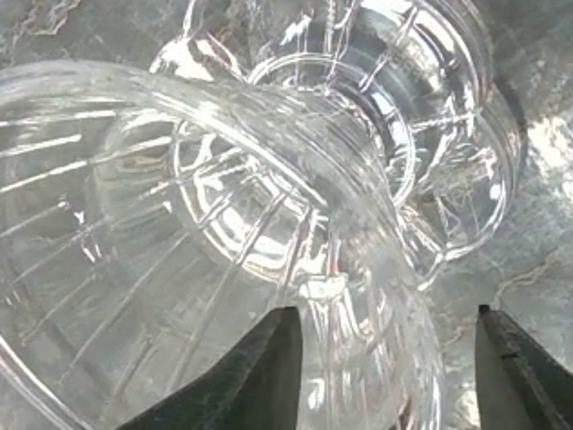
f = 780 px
**Question:** Need depth of the spot at (274, 4) from the camera.
(A) 0.11 m
(B) 0.19 m
(C) 0.36 m
(D) 0.06 m
**Answer:** (B) 0.19 m

**Question:** Need depth of the spot at (62, 26) from the camera.
(A) 0.11 m
(B) 0.48 m
(C) 1.02 m
(D) 0.23 m
**Answer:** (D) 0.23 m

**Question:** Need depth of the spot at (84, 19) from the camera.
(A) 0.22 m
(B) 0.40 m
**Answer:** (A) 0.22 m

**Question:** Need depth of the spot at (354, 51) from the camera.
(A) 0.09 m
(B) 0.40 m
(C) 0.82 m
(D) 0.19 m
**Answer:** (D) 0.19 m

**Question:** Need depth of the spot at (251, 380) from the camera.
(A) 0.39 m
(B) 0.20 m
(C) 0.76 m
(D) 0.11 m
**Answer:** (D) 0.11 m

**Question:** Need depth of the spot at (501, 403) from the camera.
(A) 0.36 m
(B) 0.11 m
(C) 0.20 m
**Answer:** (B) 0.11 m

**Question:** I want to know how far the spot at (481, 171) is from the camera.
(A) 0.19 m
(B) 0.29 m
(C) 0.43 m
(D) 0.13 m
**Answer:** (A) 0.19 m

**Question:** What distance separates the spot at (274, 4) from the spot at (501, 403)?
(A) 0.07 m
(B) 0.12 m
**Answer:** (B) 0.12 m

